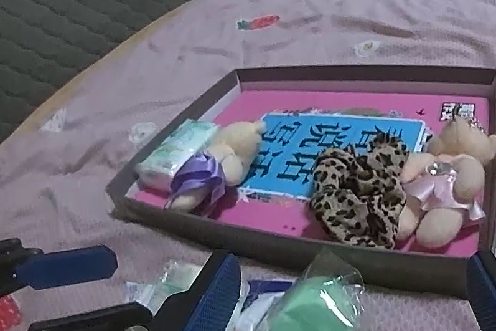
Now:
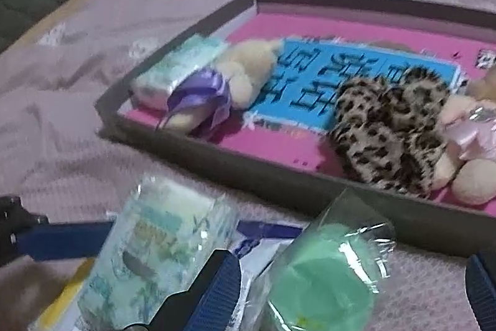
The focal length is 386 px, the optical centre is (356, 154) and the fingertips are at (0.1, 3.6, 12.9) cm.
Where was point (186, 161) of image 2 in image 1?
[192, 235]
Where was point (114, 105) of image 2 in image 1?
[122, 188]
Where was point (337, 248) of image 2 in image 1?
[318, 295]
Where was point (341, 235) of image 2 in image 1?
[321, 284]
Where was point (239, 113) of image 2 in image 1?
[234, 189]
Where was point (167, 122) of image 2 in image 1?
[172, 203]
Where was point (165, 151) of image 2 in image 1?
[173, 227]
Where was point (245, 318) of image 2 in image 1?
out of view
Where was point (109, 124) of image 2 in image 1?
[121, 206]
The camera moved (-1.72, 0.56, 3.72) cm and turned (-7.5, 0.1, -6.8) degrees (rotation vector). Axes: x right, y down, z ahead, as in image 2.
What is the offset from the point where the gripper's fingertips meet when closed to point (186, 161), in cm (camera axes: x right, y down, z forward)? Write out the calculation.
Same point in image 1: (192, 235)
Lens distortion: too large to triangulate
Depth by eye ≈ 21.5 cm
Right of the camera ≈ -10.2 cm
Down from the camera ≈ 0.4 cm
From the fingertips = (right, down, depth) − fingertips = (-10.2, 0.4, 21.5) − (0.1, 3.6, 12.9) = (-10.3, -3.2, 8.6) cm
Would the fingertips close on that exact spot? no
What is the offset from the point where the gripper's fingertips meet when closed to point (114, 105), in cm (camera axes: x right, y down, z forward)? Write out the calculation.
Same point in image 1: (122, 188)
Lens distortion: too large to triangulate
Depth by eye ≈ 25.5 cm
Right of the camera ≈ -18.8 cm
Down from the camera ≈ -3.8 cm
From the fingertips = (right, down, depth) − fingertips = (-18.8, -3.8, 25.5) − (0.1, 3.6, 12.9) = (-18.9, -7.4, 12.6) cm
Would the fingertips close on that exact spot? no
